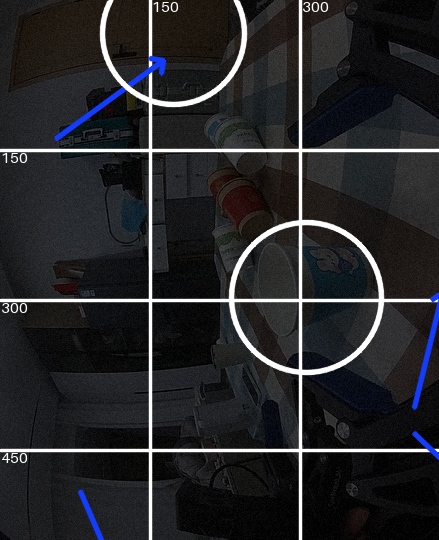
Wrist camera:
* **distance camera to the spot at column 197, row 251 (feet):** 8
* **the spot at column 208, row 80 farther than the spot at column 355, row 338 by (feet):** 4
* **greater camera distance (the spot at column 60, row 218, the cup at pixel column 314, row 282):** spot at column 60, row 218
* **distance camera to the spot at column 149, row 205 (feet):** 6
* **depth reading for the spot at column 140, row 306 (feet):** 7
